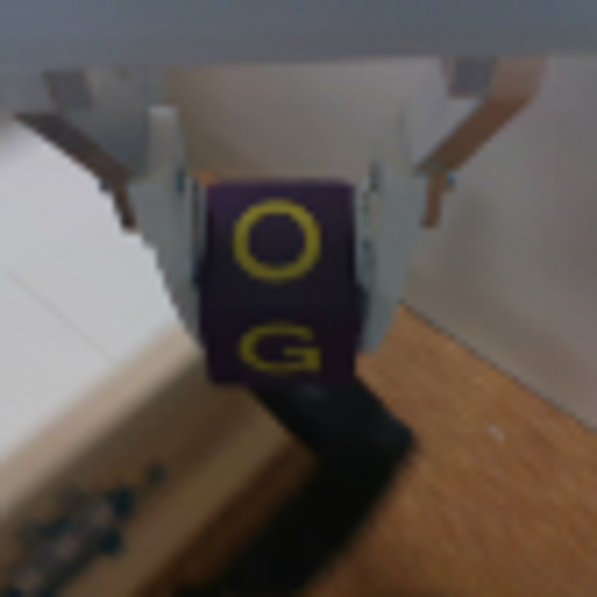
Need depth of the surface at column 252, row 451 from the camera. I need it in centimetres. Answer: 31.0 cm
Tell me the distance between the camera and the surface at column 501, row 245. I need it in centimetres. Answer: 38.1 cm
The surface at column 415, row 302 is further than the surface at column 501, row 259 by how much (centimetres)? Answer: 8.9 cm
Which one is less deep in the scene, the surface at column 209, row 159 or the surface at column 245, row 550? Answer: the surface at column 245, row 550
What depth does the camera see the surface at column 287, row 344 at (centimetres)? Answer: 19.4 cm
